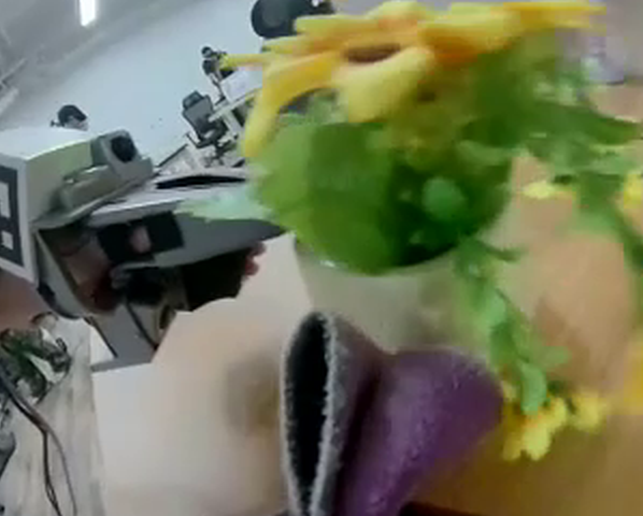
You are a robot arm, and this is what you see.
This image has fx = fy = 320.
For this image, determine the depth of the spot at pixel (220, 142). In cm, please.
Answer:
It's roughly 511.9 centimetres from the lens.
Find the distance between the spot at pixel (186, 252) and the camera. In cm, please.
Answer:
Close to 15.2 centimetres.
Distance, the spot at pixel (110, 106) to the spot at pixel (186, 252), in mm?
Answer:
roughly 6069 millimetres
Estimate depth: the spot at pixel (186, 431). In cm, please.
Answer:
The spot at pixel (186, 431) sits about 20.1 centimetres away.
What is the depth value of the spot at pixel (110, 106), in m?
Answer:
The camera is 4.660 metres from the spot at pixel (110, 106).
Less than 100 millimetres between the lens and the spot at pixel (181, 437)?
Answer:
no
